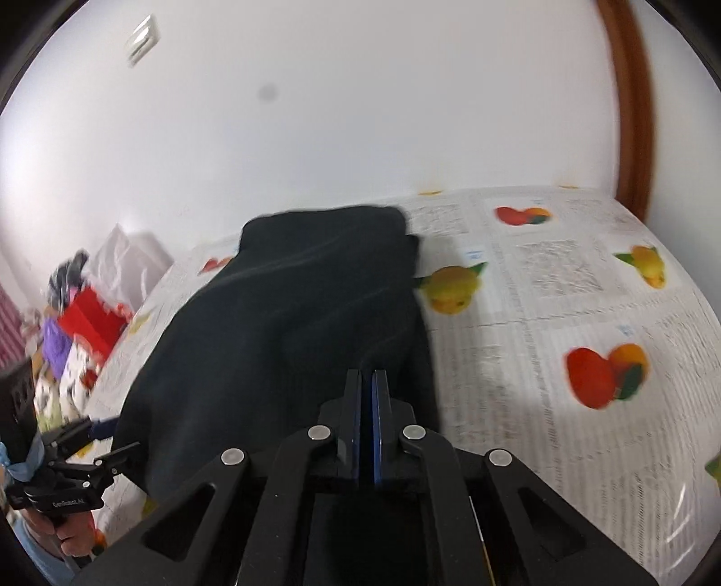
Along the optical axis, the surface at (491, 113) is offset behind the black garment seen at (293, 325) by 12 centimetres.
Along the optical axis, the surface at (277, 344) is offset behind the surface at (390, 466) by 11 centimetres.
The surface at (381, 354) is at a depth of 16 centimetres.
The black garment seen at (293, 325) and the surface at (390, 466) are 13 centimetres apart.
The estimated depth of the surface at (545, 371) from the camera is 16 centimetres.
